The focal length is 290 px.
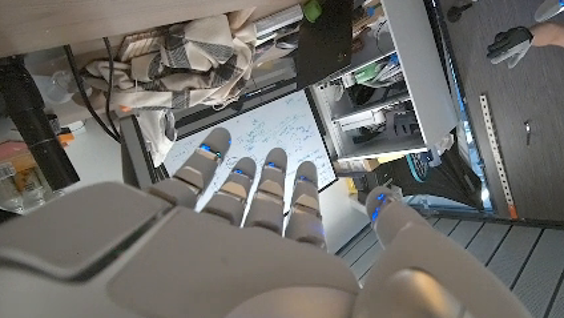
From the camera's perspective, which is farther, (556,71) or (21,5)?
(556,71)

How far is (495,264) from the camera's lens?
5.754 feet

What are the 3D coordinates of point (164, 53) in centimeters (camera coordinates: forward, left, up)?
(62.3, 22.8, 19.4)

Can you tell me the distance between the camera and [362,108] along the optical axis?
231.1 centimetres

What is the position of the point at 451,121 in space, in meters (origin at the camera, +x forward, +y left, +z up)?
(1.877, -1.167, 0.236)

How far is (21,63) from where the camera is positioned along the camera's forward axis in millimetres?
465

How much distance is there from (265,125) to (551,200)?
1979 millimetres

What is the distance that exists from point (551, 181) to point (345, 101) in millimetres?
1544

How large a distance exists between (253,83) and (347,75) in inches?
28.94

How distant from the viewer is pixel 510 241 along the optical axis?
6.054ft

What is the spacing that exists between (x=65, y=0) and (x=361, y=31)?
189.8 centimetres

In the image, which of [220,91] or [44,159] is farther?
[220,91]

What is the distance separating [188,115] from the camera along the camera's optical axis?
6.276 ft

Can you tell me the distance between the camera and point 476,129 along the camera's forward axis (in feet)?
6.252

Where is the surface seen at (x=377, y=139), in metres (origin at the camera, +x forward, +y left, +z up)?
(2.291, -0.777, 0.149)

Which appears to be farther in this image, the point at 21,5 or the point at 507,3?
the point at 507,3

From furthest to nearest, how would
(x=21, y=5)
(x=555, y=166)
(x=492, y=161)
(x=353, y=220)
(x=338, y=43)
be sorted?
(x=353, y=220)
(x=492, y=161)
(x=555, y=166)
(x=338, y=43)
(x=21, y=5)

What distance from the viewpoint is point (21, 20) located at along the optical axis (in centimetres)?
34.9

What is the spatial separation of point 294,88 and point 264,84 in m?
0.238

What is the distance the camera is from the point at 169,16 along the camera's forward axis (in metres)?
0.466

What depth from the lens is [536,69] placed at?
4.921 ft

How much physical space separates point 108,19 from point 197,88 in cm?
30.0

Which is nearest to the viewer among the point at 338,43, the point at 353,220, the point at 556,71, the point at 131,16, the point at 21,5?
the point at 21,5
